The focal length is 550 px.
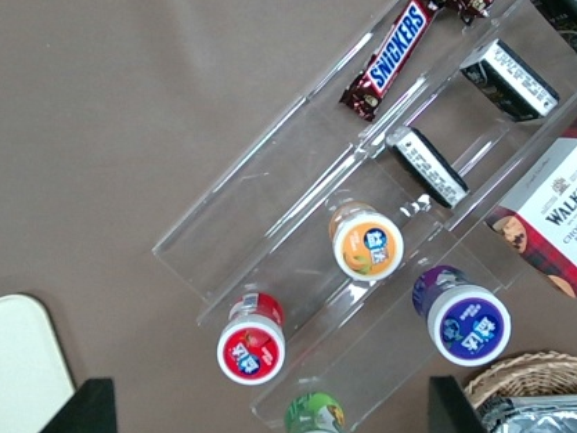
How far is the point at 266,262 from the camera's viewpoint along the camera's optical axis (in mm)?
578

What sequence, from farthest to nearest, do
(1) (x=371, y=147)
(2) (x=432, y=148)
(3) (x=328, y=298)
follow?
(3) (x=328, y=298) > (1) (x=371, y=147) > (2) (x=432, y=148)

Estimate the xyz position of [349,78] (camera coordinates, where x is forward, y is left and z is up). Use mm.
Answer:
(552, -62, 141)

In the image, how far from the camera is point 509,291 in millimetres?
586

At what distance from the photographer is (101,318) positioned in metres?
0.595

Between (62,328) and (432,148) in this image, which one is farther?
(62,328)

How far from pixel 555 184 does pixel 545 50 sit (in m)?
0.217

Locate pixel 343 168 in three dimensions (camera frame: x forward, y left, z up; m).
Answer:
(0.562, -0.057, 0.050)

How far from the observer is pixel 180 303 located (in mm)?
593

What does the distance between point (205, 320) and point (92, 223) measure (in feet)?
0.506

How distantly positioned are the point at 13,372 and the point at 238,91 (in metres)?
0.377

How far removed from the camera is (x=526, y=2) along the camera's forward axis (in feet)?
1.702

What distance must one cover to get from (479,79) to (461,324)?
20.7 centimetres

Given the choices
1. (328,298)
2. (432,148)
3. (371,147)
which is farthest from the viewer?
(328,298)

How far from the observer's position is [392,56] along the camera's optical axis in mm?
496

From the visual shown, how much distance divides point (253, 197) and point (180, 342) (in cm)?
17.5

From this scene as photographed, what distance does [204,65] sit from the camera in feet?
1.823

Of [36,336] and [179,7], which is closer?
[179,7]

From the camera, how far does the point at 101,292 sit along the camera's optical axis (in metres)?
0.590

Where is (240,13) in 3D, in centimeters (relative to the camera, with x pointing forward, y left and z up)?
(54.8, 4.9, 20.5)

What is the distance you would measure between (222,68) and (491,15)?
0.897 feet

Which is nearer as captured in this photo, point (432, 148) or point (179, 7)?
point (432, 148)

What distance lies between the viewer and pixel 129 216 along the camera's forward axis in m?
0.577
